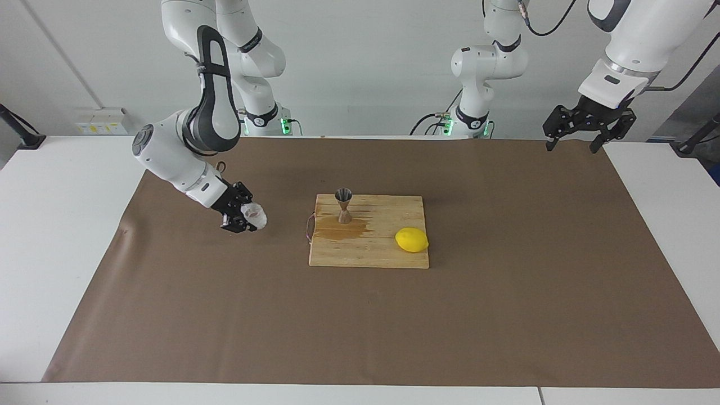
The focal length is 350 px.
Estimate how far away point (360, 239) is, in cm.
98.6
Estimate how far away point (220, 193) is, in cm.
75.3
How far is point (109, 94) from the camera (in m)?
1.81
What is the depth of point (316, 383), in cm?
78.2
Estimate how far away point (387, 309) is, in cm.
88.3
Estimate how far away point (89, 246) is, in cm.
97.8
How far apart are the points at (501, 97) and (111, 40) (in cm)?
193.4
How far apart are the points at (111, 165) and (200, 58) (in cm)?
70.3
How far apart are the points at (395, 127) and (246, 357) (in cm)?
154.2
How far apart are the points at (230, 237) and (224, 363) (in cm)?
33.9
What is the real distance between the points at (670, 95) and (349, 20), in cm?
179.4
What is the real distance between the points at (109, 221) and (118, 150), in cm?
31.2
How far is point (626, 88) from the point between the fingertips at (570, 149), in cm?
21.1
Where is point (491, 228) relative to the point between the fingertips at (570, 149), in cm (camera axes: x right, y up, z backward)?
-5.2, -18.9, -29.8
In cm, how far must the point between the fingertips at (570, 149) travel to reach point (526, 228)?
35.7
